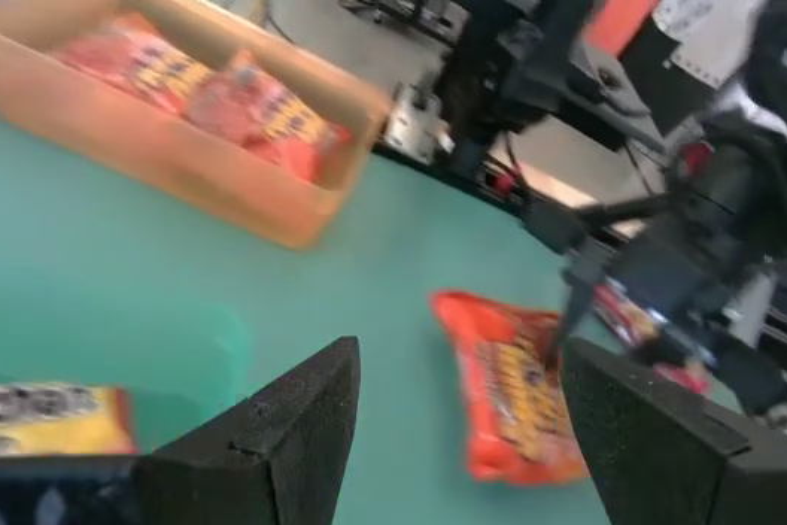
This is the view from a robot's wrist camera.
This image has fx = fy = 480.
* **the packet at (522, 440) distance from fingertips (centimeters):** 20.1
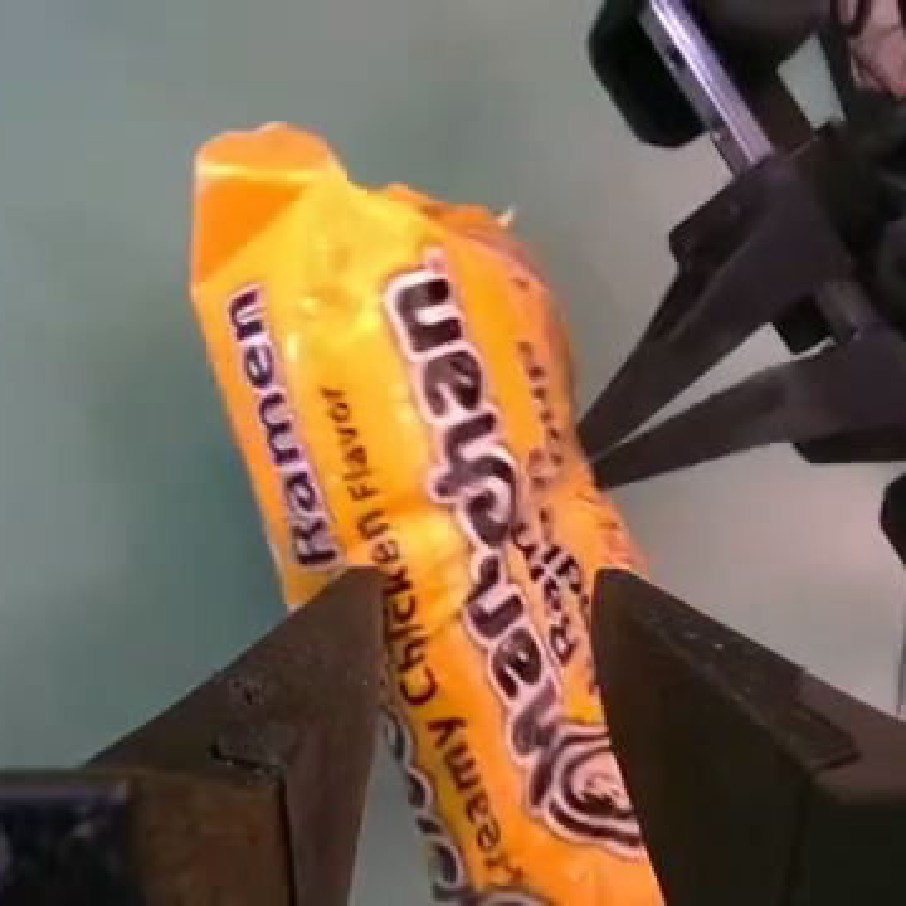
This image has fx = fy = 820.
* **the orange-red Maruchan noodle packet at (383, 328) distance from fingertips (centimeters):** 3.9
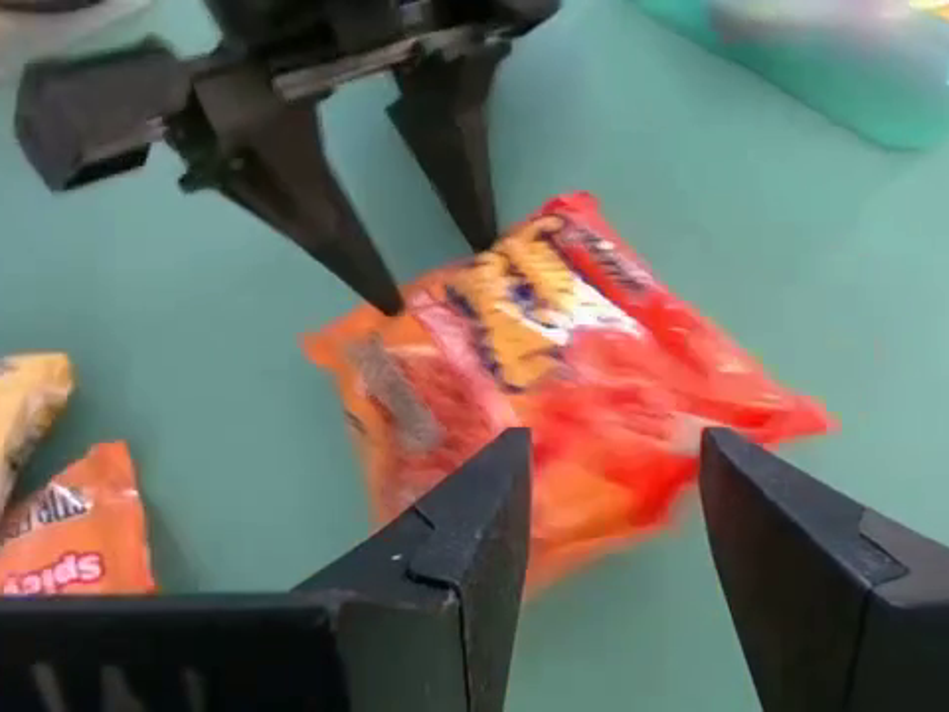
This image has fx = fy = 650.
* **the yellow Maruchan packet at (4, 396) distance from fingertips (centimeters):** 22.6
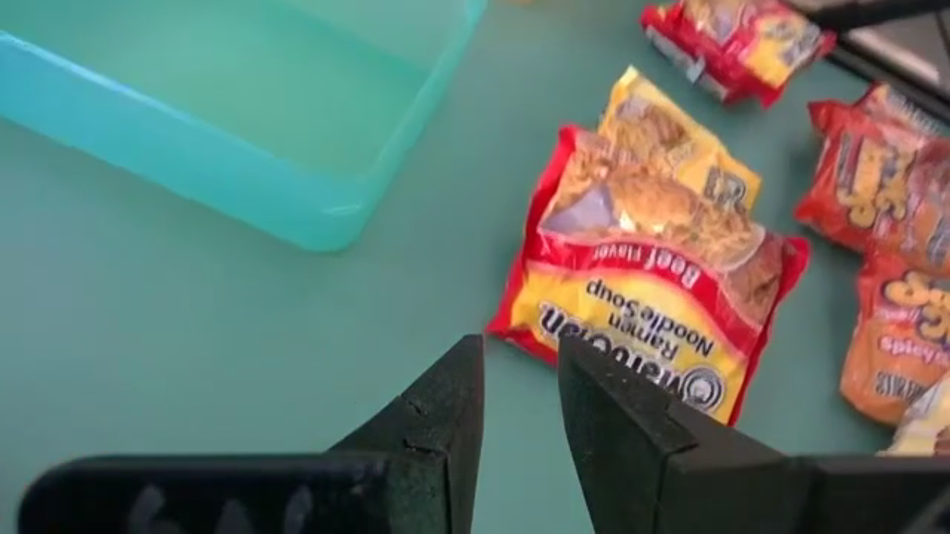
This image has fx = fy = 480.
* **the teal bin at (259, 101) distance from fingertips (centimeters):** 23.4
